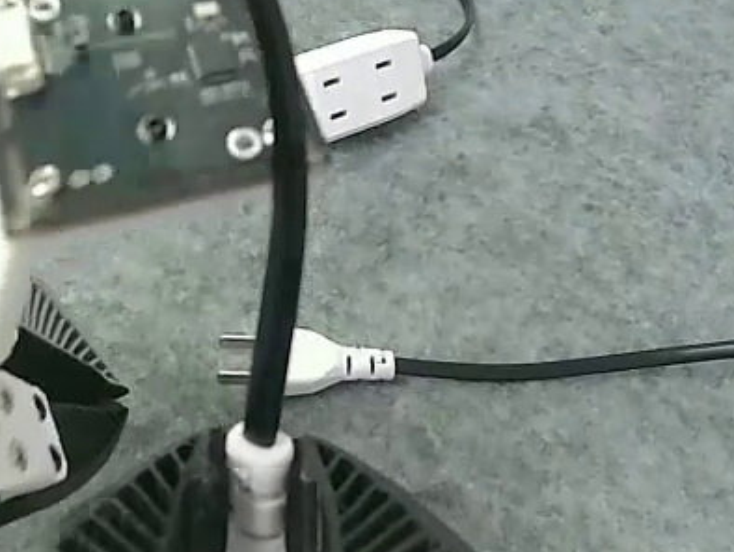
**For the spot at (425,541) and the spot at (421,403), which is farther from the camera?**
spot at (421,403)

**The spot at (481,6) — depth? Measure in millimeters. A rough figure will do.**
392

**Report the depth value at the spot at (444,269). Measure in millimeters. A rough figure will do.**
300

**How far does the spot at (699,427) lie from the point of view of this shot? Measure in millimeters. A rough figure will do.**
277

**The spot at (699,427) to the spot at (421,403), how far? Measure in millimeters. A rough figure will do.**
87

**What's the depth of the spot at (410,405) in this frame? Measure in millimeters. A rough figure will do.**
267

**what depth is the spot at (399,282) at
Measure in millimeters. A rough figure will do.**
295

